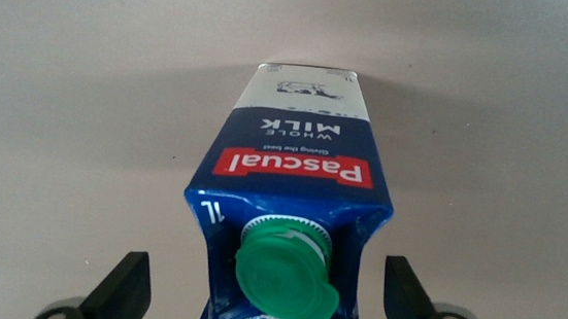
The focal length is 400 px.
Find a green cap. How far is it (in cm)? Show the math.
Position in the image: (284, 255)
Edge pixels: (272, 315), (308, 220)
Span in the image = √((308 - 272)² + (315 - 220)²) = 102 px
Physical span ≈ 3.2 cm
Distance from the camera = focal length · physical span / span in the image = 400 · 3.2 / 102 = 12.5 cm
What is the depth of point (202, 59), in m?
0.305
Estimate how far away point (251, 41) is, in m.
0.298
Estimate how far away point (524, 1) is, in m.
0.277
